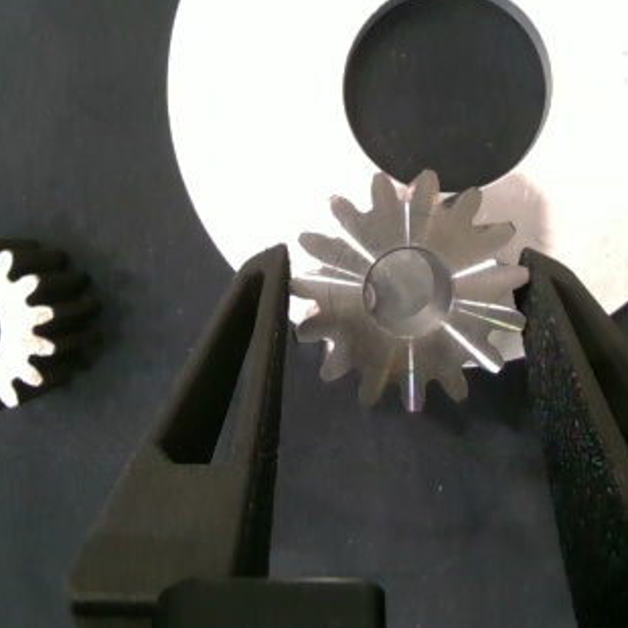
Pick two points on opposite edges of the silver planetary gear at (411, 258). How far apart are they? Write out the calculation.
Physical span ≈ 3.9 cm
Opposite edges: (401, 389), (418, 177)
Span in pixels = √((418 - 401)² + (389 - 177)²) = 213 px
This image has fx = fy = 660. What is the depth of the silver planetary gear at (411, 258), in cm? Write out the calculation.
Distance = focal length × physical span / span in pixels = 660 × 3.9 / 213 = 12.1 cm
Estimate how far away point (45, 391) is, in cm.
16.7
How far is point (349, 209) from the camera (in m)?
0.119
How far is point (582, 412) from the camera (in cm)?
8.9
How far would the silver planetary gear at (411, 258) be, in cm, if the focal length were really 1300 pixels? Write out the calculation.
Distance = focal length × physical span / span in pixels = 1300 × 3.9 / 213 = 23.8 cm
